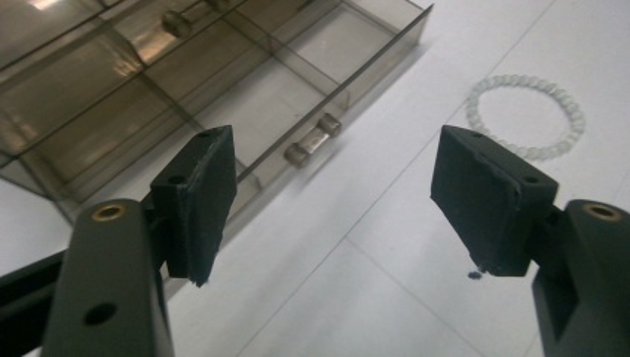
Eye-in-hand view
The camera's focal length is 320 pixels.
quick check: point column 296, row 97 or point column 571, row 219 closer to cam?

Point column 571, row 219

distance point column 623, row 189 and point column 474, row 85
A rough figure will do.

Roughly 4 inches

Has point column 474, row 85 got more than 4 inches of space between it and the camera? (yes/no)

Yes

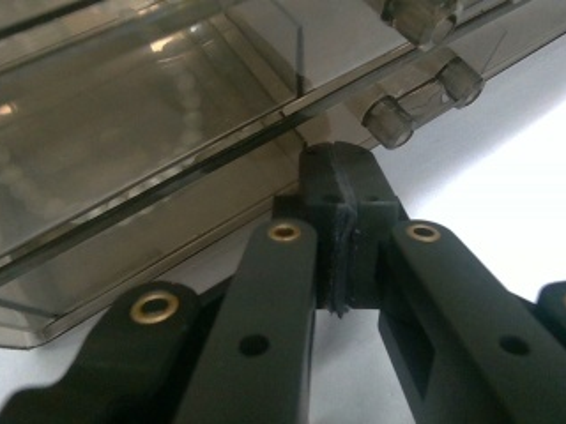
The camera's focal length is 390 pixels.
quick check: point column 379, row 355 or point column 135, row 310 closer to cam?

Point column 135, row 310

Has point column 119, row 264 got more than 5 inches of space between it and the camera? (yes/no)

No

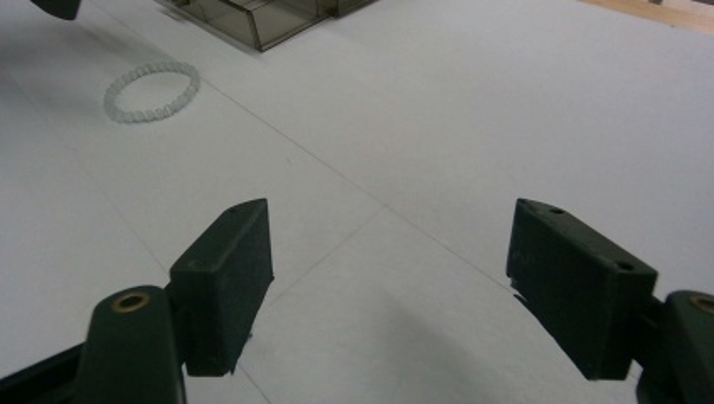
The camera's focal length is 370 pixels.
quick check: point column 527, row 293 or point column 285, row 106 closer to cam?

Point column 527, row 293

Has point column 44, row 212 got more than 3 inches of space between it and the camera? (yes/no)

Yes

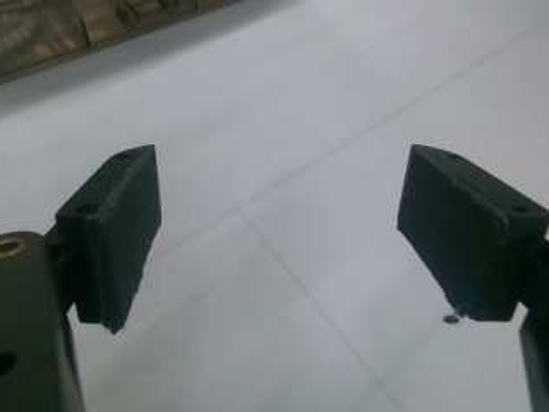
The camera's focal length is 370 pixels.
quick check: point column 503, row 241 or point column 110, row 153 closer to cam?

Point column 503, row 241

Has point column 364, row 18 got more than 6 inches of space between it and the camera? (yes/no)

Yes

